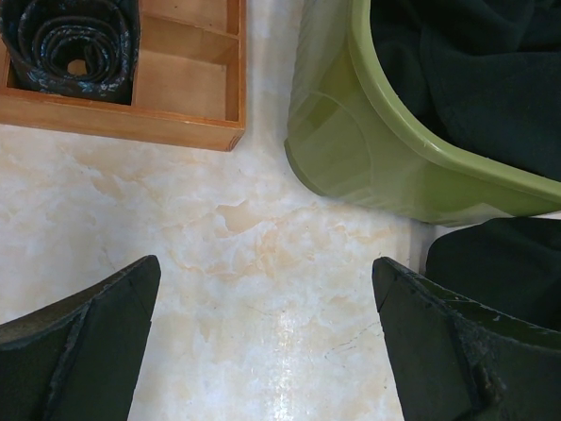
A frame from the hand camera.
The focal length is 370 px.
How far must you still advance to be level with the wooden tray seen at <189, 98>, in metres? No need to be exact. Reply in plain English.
Ignoring sideways offset, the wooden tray seen at <189, 98> is ahead of the fingertips along the gripper's pointing direction by 0.22 metres.
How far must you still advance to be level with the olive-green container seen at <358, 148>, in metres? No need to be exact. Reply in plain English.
Ignoring sideways offset, the olive-green container seen at <358, 148> is ahead of the fingertips along the gripper's pointing direction by 0.12 metres.
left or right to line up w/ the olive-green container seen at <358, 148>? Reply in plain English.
With the gripper as reference, the olive-green container seen at <358, 148> sits to the right.
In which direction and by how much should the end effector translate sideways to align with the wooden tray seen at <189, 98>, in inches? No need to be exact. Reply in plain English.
Measured left/right from the fingertips, the wooden tray seen at <189, 98> sits 3 inches left.
